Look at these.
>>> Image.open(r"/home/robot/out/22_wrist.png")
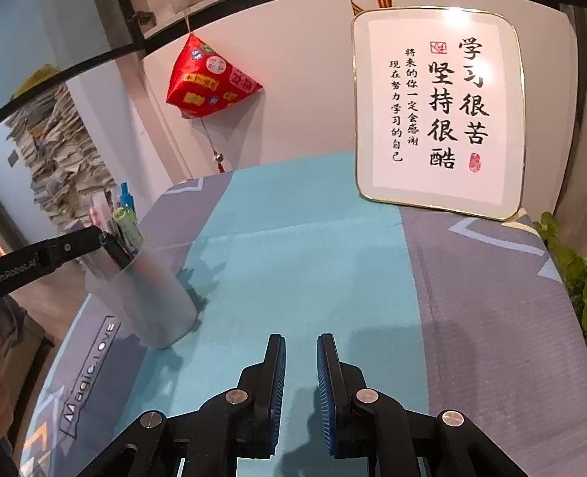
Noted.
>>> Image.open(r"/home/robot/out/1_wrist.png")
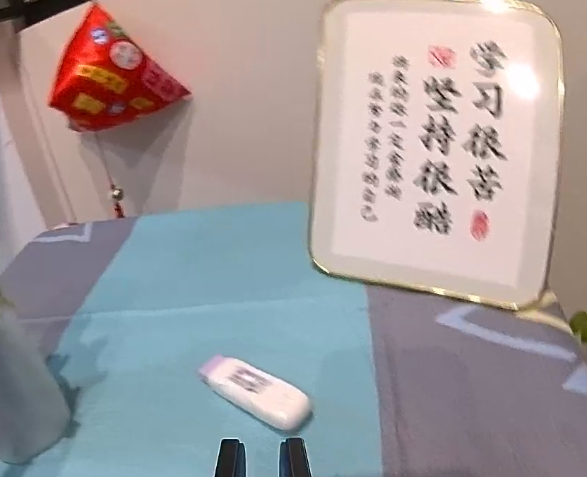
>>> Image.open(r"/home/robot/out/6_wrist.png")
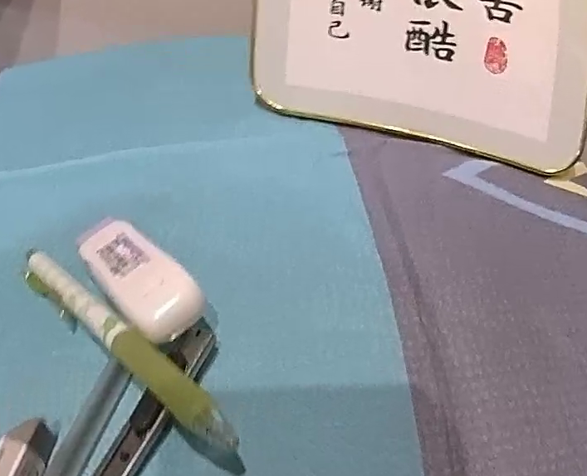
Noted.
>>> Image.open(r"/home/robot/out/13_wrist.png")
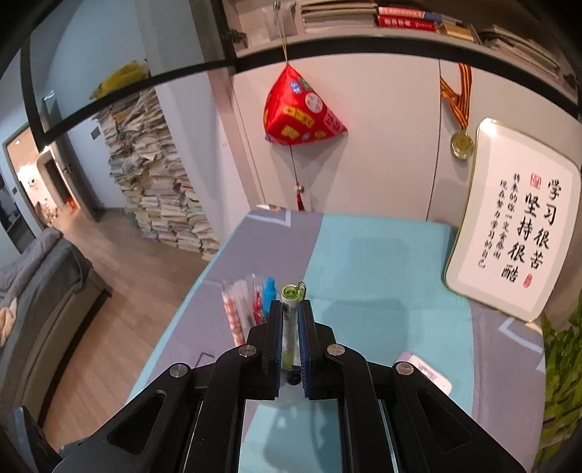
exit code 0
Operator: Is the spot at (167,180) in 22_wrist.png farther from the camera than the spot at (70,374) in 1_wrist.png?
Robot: yep
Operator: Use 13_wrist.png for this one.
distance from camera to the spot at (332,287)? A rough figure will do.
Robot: roughly 12 inches
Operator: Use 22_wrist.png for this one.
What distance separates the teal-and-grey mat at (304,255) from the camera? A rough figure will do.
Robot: roughly 11 inches
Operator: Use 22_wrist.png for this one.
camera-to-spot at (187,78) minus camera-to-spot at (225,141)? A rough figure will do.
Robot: roughly -9 inches
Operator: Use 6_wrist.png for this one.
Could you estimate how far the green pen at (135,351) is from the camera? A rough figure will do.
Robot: roughly 6 inches
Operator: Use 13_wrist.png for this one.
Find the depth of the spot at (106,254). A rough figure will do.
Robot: roughly 60 inches
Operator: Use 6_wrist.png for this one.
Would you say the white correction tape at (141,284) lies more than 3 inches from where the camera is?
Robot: yep
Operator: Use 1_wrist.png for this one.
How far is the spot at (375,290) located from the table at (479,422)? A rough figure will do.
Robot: roughly 5 inches
